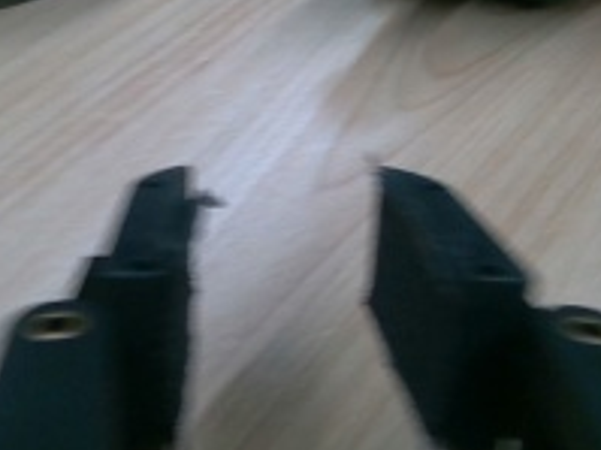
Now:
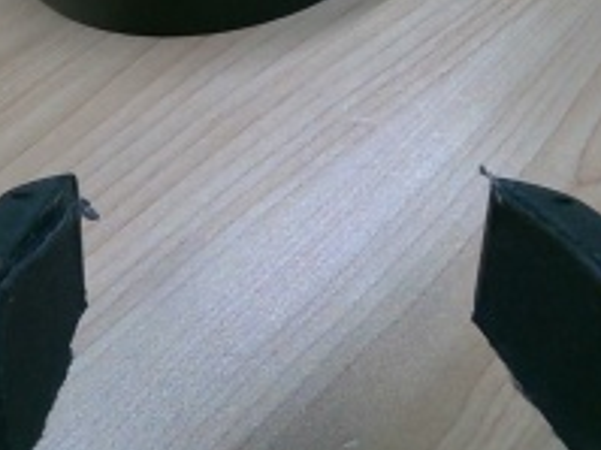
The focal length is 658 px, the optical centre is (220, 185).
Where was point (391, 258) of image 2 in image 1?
hidden
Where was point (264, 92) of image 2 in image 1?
[8, 83]
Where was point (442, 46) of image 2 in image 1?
[206, 34]
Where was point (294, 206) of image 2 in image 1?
[21, 216]
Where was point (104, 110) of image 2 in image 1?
out of view
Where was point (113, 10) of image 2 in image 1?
out of view
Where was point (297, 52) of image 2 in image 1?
[51, 38]
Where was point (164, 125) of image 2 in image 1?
out of view
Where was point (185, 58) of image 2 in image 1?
out of view
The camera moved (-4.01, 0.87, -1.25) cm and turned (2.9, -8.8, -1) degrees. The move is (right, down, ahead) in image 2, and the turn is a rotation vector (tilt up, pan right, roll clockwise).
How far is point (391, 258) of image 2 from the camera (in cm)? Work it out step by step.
In image 1: hidden, so can't triangulate
Estimated depth ≈ 15.1 cm
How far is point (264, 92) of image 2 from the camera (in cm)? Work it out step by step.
In image 1: (8, 83)
Lens distortion: small
Corrected for the turn = (8, 83) rotated by (-2.9, 8.8, 1) degrees = (118, 117)
Shift in x = 118 − 264 = -146 px
Pixels from centre = 118 − 220 = -102 px
Depth = (focal length × move right − pixels from centre × move ahead) / shift = (658 × (-4.01) − (-102) × (-1.25)) / (-146) = (-2638.58 − 127.5) / (-146) = -2766.08 / (-146) = 18.9 cm
